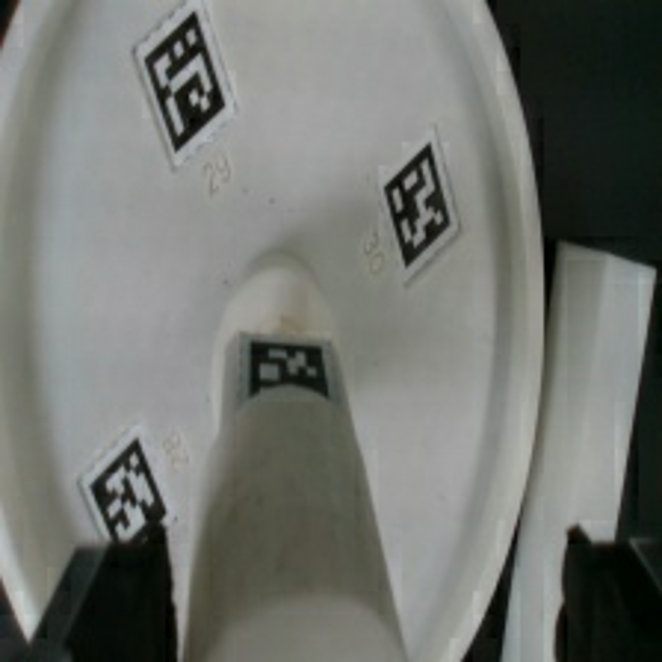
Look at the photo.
Find the depth of the point at column 264, row 415.

Depth: 9.9 centimeters.

Less than 8 centimeters between the lens and the point at column 453, row 338?

no

Along the viewing direction, how far away is the point at column 199, row 110?

Somewhere near 16.3 centimeters.

Report the point-to-point distance between the point at column 613, row 175 and the point at column 199, row 110.

Roughly 16.5 centimeters.

Check whether the distance from the camera to the point at column 178, row 489 is below 10 centimeters.

no

Depth-wise, which is further back, the point at column 101, row 84 or the point at column 317, row 444?

The point at column 101, row 84 is the more distant one.

